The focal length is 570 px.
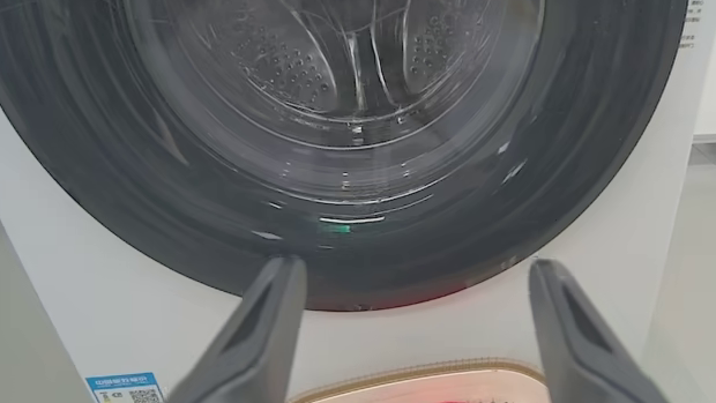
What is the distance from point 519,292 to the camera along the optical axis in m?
0.519

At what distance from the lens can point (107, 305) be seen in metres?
0.525

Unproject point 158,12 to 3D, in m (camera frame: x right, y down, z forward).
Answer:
(-0.140, -0.134, 0.423)

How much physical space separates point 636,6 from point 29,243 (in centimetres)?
50.2

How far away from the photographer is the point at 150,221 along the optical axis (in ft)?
1.455

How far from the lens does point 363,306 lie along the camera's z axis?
1.577 ft

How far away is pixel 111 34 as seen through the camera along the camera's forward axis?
40.9 centimetres

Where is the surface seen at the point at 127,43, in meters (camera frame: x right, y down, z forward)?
(-0.160, -0.110, 0.419)

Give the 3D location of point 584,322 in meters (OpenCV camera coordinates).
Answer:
(0.035, 0.019, 0.082)

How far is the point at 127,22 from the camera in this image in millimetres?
418

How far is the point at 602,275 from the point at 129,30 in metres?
0.447

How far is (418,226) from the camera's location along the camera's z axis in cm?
44.8

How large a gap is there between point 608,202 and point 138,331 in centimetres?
44.1

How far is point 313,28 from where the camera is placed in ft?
1.461

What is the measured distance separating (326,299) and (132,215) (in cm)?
16.1

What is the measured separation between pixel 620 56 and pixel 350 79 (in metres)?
0.206

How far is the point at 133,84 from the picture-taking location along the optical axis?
42.3 centimetres

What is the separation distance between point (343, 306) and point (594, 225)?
23.4 cm
